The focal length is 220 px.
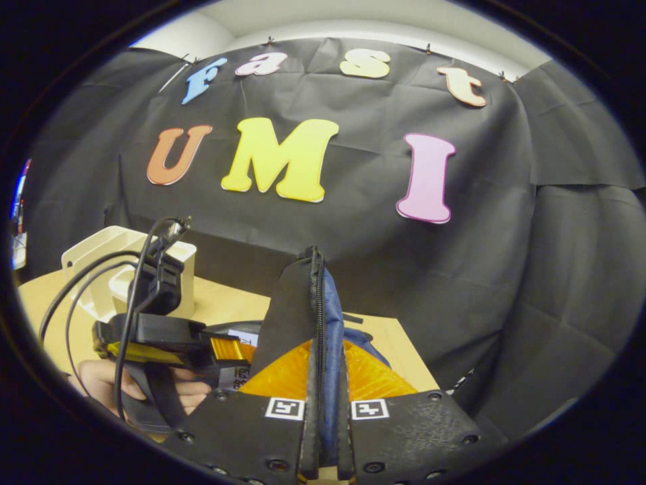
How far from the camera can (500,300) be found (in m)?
0.527

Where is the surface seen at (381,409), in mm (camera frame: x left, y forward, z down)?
(-21, 54, 66)

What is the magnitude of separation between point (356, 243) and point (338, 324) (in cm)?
49.0

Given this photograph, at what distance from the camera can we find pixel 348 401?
0.063 m

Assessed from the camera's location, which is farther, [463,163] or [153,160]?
[153,160]

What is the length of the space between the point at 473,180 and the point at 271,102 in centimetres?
72.9

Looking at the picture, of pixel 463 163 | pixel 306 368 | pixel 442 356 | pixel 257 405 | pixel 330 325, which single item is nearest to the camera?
pixel 257 405

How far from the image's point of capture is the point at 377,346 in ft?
1.650

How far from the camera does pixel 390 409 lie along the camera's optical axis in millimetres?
54

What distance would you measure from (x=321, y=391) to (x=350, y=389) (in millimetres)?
13

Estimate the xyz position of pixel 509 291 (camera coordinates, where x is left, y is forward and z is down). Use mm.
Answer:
(-615, 517, 161)

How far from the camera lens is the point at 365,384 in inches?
3.08

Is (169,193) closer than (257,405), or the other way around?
(257,405)

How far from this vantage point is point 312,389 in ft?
0.246

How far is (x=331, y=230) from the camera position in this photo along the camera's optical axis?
626mm

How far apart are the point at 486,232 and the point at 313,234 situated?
0.530 meters

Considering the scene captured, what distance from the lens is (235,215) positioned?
0.669 metres

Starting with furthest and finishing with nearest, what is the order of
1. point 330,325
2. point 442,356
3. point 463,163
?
1. point 442,356
2. point 463,163
3. point 330,325

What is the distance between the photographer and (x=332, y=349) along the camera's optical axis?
0.116m

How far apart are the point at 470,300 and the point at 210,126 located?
115.2 cm

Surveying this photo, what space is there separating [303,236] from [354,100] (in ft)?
1.802

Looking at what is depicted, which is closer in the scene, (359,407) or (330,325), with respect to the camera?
(359,407)

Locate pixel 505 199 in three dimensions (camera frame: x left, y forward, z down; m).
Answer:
(-0.574, 0.509, -0.176)
